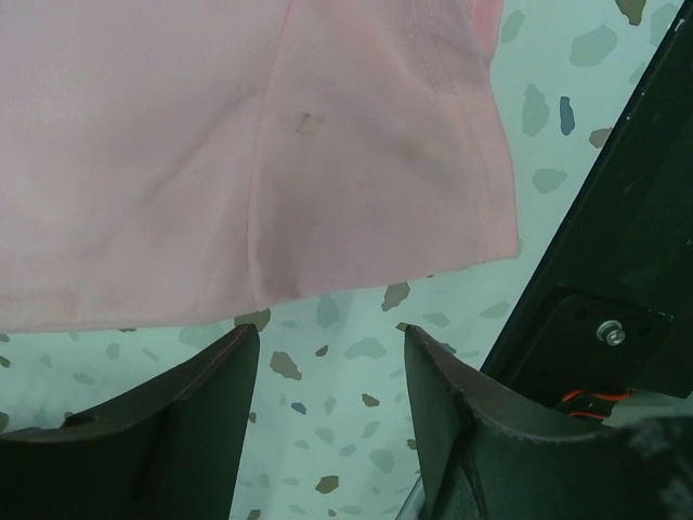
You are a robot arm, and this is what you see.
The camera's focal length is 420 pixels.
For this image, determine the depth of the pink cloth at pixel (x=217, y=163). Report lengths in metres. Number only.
0.177
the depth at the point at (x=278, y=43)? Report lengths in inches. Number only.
6.2
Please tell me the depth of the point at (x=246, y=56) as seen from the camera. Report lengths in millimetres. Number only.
160
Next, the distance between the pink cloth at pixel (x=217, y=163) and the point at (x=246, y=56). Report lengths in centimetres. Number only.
4.4
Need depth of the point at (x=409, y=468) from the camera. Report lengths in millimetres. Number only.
273
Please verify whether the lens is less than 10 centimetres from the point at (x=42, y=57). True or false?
False
